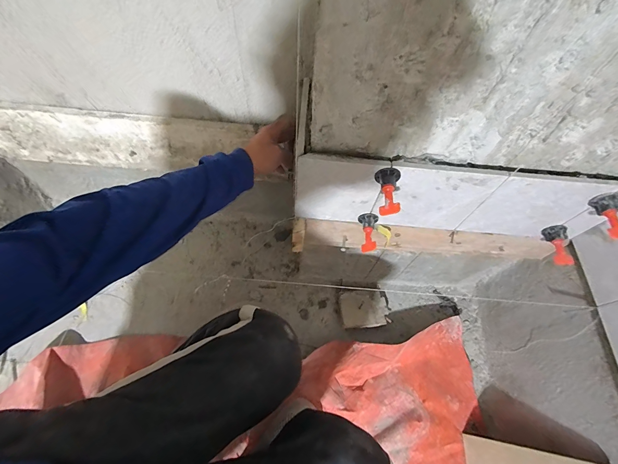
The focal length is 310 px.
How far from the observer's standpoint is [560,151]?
0.382 meters

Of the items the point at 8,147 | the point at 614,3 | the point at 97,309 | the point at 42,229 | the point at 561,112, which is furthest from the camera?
the point at 97,309

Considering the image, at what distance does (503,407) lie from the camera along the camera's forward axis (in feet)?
2.206

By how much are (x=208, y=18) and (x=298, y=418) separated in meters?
0.562

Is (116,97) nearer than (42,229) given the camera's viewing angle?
No

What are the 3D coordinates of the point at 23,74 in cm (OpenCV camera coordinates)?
(-52.0, -28.7, 55.9)

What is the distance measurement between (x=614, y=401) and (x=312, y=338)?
562 millimetres

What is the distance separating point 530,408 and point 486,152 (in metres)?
0.551

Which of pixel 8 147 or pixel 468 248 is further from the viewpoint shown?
pixel 8 147

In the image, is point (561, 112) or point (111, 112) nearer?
point (561, 112)

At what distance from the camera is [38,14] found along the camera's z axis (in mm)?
457

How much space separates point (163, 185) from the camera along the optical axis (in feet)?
1.268

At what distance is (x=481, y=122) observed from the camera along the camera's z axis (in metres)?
0.346

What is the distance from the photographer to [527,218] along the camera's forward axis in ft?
1.568

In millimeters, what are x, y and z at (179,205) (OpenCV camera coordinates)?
(-168, -34, 398)

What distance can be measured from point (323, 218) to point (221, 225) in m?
0.511

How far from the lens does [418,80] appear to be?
306 millimetres

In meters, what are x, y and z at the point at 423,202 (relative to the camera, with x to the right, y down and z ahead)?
(0.171, -0.044, 0.456)

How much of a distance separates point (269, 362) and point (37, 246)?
0.265 meters

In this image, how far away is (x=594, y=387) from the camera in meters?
0.490

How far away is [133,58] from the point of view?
510mm

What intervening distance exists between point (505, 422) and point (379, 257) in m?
0.430

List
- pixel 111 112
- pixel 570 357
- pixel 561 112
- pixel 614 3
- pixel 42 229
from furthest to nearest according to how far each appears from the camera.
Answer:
pixel 111 112 > pixel 570 357 > pixel 561 112 > pixel 42 229 > pixel 614 3
